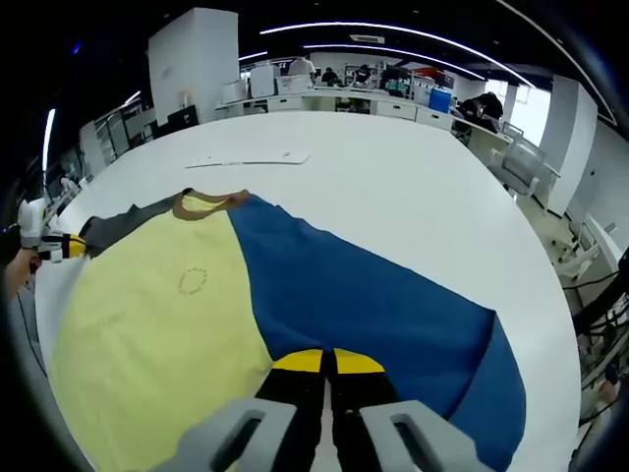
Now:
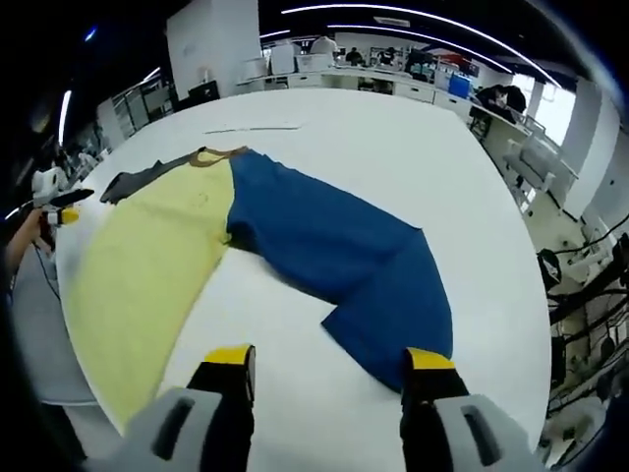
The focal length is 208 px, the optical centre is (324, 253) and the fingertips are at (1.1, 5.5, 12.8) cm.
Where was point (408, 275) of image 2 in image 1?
[495, 375]
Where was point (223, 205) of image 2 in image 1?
[236, 294]
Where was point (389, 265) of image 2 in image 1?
[480, 367]
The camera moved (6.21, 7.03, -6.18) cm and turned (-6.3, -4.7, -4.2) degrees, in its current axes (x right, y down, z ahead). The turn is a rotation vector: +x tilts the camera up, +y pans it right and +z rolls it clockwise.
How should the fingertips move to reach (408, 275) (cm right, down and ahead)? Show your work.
Same point in image 1: (495, 375)
Lens distortion: too large to triangulate
Estimated depth ≈ 16.1 cm
Right of the camera ≈ 6.9 cm
Down from the camera ≈ 1.9 cm
From the fingertips = (right, down, depth) - fingertips = (6.9, 1.9, 16.1) - (1.1, 5.5, 12.8) = (5.8, -3.6, 3.3) cm
Between the fingers? no
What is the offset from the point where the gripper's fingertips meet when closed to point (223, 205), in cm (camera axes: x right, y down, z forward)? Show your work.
Same point in image 1: (236, 294)
Lens distortion: too large to triangulate
Estimated depth ≈ 22.6 cm
Right of the camera ≈ -12.2 cm
Down from the camera ≈ -5.8 cm
From the fingertips = (right, down, depth) - fingertips = (-12.2, -5.8, 22.6) - (1.1, 5.5, 12.8) = (-13.3, -11.3, 9.8) cm
Between the fingers? no
